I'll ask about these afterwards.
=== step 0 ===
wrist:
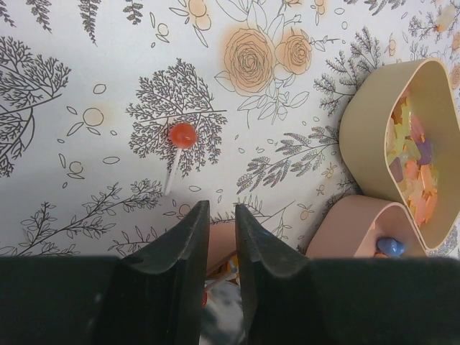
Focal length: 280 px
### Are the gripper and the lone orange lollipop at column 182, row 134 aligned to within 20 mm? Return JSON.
{"answer": false}

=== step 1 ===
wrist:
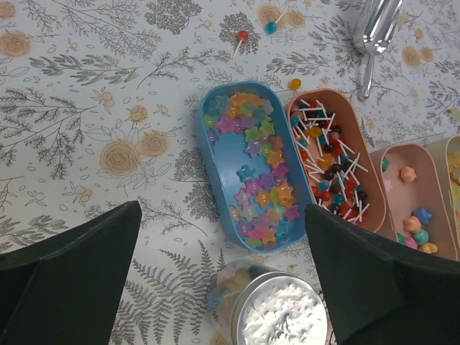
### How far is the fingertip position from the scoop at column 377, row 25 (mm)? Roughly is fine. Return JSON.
{"answer_mm": 412}

